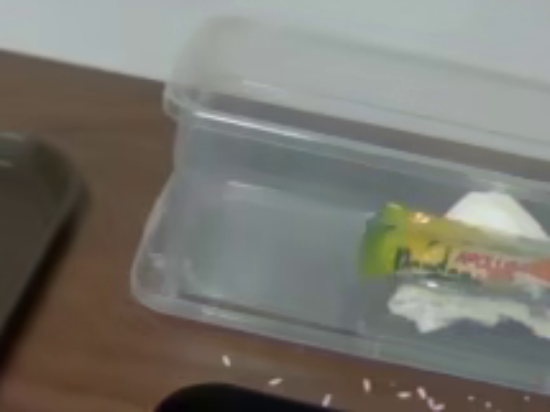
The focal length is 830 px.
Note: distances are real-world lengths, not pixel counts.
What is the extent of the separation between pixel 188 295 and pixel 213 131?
0.09m

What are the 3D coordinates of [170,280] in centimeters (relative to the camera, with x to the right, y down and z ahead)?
(-5.1, 3.6, 40.3)

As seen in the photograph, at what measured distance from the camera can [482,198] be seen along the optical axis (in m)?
0.46

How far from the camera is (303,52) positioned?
58.9cm

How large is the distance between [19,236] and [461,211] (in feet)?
0.76

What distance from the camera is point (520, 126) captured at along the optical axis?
0.61 meters

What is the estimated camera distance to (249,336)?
385 mm

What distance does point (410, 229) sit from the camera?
0.42 meters

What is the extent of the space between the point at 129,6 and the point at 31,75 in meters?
0.08

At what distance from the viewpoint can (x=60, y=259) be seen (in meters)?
0.41

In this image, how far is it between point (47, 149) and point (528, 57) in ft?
1.10

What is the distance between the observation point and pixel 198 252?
0.43 m

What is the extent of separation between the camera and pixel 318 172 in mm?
469

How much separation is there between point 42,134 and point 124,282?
15.3cm

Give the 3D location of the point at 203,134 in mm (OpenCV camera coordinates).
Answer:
(-30, -29, 345)

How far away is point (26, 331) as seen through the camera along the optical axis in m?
0.36

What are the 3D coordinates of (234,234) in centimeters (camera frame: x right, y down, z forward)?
(-2.2, 1.5, 44.8)
